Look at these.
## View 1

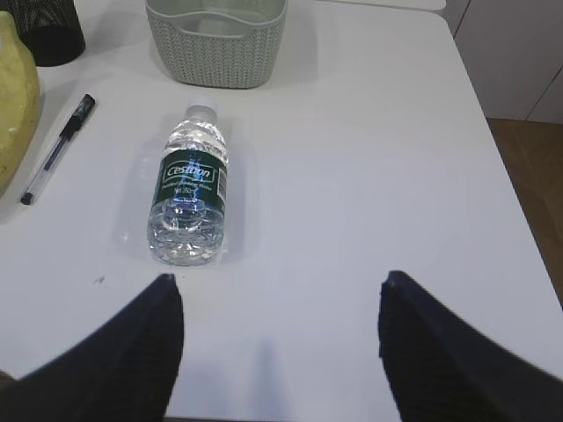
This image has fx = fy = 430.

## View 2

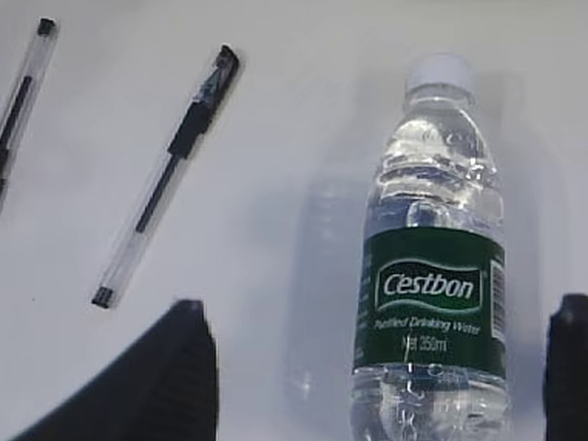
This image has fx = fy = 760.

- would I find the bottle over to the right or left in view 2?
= right
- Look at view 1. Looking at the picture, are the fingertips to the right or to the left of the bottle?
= right
